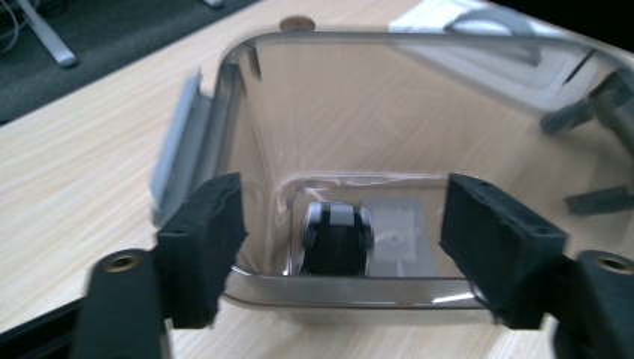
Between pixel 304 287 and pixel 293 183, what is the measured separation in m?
0.186

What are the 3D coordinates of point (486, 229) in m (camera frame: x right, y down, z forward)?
(0.043, 0.013, 0.081)

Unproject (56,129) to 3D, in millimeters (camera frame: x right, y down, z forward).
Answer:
(-259, -50, 321)

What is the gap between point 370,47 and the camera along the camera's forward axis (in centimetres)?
20.3

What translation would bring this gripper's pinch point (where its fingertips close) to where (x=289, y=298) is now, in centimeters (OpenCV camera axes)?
(-1.9, 3.3, -0.5)

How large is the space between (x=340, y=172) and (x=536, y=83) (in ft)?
0.532

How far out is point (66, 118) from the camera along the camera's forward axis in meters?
0.330

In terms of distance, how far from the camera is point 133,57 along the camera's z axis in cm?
140.0

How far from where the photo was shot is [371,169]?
30.0cm

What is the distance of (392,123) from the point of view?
0.258 m

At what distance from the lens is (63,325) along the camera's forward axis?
2.36 inches

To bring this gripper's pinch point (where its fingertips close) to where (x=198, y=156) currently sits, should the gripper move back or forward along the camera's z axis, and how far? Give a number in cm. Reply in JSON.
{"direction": "forward", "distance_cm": 3.3}

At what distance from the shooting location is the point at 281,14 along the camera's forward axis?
0.457 metres

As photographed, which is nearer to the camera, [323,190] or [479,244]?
[479,244]

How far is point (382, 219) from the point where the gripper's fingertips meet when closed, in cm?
16.7

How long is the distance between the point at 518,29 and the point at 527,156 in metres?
0.171

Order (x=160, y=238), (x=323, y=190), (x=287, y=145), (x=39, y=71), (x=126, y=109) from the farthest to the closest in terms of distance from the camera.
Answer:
(x=39, y=71)
(x=126, y=109)
(x=323, y=190)
(x=287, y=145)
(x=160, y=238)

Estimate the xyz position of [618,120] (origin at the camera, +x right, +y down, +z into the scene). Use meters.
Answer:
(0.176, -0.034, 0.187)

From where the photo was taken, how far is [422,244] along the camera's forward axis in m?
0.259

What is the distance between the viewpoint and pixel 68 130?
1.051ft

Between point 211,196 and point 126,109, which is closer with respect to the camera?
point 211,196

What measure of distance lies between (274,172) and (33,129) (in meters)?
0.254

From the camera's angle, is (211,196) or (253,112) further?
(253,112)

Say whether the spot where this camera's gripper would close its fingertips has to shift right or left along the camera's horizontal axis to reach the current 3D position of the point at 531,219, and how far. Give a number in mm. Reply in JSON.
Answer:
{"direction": "right", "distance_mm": 39}

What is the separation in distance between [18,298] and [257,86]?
0.740 ft

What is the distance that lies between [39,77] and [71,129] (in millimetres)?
1372

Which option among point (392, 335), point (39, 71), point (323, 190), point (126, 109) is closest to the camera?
point (392, 335)
